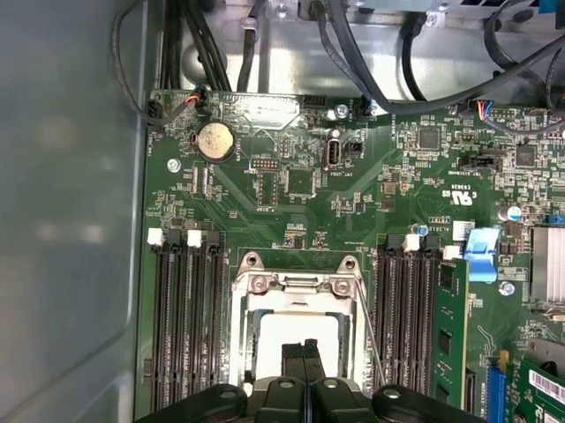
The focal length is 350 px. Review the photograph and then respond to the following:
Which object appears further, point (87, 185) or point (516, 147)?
point (516, 147)

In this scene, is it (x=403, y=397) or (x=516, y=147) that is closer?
(x=403, y=397)

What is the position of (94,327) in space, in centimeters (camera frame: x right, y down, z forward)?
(-8.2, 5.0, 15.4)

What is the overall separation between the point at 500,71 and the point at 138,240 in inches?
9.55

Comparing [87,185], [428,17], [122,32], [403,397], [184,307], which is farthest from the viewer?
[428,17]

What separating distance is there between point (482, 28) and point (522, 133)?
3.08 inches

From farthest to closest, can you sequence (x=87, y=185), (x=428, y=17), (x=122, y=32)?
(x=428, y=17) → (x=122, y=32) → (x=87, y=185)

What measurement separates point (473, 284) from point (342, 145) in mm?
111

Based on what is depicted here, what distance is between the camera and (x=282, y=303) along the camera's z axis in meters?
0.19

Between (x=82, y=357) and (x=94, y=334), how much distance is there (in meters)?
0.01

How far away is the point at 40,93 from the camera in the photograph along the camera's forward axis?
0.11 metres

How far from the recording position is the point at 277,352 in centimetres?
18.5

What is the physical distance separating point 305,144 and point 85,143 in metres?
0.11

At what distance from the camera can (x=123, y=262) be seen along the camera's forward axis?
180mm

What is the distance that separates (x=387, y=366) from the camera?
0.20 m

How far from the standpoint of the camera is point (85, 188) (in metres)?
0.14

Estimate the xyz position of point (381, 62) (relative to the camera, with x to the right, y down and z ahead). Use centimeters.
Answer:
(6.3, -9.6, 21.7)

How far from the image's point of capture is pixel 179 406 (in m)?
0.09

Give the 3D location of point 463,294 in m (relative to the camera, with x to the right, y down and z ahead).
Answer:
(0.090, 0.039, 0.170)

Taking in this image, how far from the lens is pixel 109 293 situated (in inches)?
6.58

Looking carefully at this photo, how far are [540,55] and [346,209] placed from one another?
0.429 ft

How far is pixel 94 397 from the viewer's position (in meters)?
0.16

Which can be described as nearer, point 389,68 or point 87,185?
point 87,185
